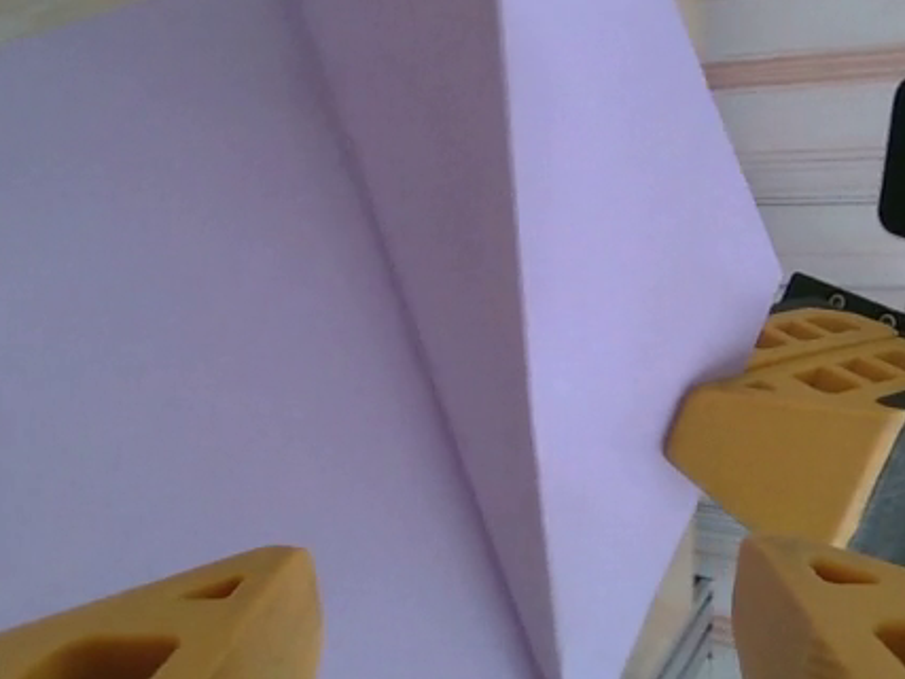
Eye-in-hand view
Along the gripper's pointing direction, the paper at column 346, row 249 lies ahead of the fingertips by 46 mm.
